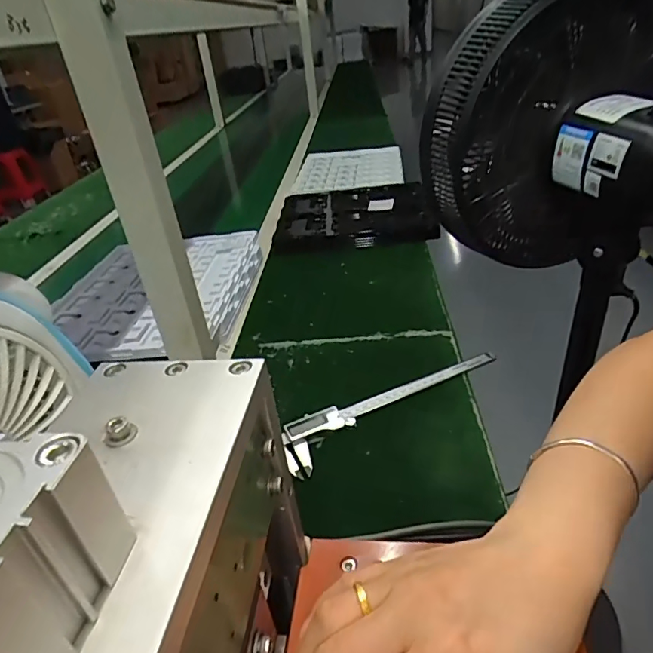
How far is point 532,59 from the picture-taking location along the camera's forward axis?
0.55m

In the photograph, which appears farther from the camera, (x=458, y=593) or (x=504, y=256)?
(x=504, y=256)

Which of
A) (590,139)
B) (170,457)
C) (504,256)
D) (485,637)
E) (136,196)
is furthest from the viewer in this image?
(504,256)

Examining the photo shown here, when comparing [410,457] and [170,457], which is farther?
[410,457]

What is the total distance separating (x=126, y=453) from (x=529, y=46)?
0.59 meters

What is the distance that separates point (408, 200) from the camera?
1015 millimetres

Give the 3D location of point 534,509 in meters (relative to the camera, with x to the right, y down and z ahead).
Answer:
(0.108, 0.095, 0.253)

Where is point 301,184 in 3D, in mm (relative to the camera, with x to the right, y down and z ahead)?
(-64, -370, 1275)

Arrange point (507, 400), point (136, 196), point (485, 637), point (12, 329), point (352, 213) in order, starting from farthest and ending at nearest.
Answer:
point (507, 400) → point (352, 213) → point (136, 196) → point (12, 329) → point (485, 637)

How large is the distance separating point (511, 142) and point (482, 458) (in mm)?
370

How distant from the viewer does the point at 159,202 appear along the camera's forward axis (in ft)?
1.53

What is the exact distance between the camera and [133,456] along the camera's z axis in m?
0.17

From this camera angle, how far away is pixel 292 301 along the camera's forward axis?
29.60 inches

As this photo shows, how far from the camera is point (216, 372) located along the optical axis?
8.30 inches

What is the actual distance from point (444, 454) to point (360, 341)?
0.21 m

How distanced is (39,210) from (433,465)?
1.29 metres

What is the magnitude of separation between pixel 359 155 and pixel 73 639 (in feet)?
4.79

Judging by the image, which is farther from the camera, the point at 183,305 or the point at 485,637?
the point at 183,305

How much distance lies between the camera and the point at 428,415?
1.713 feet

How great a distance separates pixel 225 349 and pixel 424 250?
1.271 feet

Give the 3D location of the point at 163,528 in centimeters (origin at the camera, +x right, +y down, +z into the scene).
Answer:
(-5.0, 6.2, 15.0)

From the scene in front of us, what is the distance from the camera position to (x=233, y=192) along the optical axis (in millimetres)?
2629

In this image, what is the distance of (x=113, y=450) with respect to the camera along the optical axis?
0.586 feet
